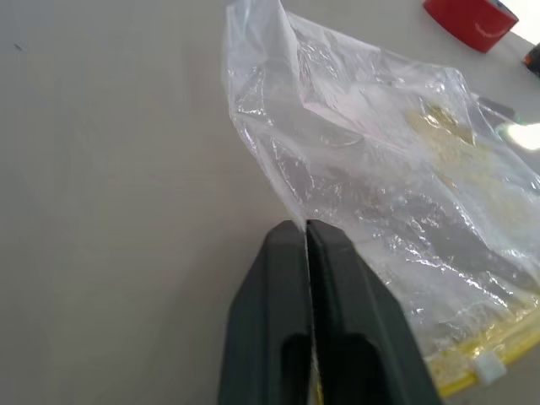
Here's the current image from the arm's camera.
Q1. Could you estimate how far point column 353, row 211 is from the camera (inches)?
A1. 4.9 in.

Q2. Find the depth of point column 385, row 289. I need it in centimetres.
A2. 6.8 cm.

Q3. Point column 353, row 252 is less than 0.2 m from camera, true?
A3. Yes.

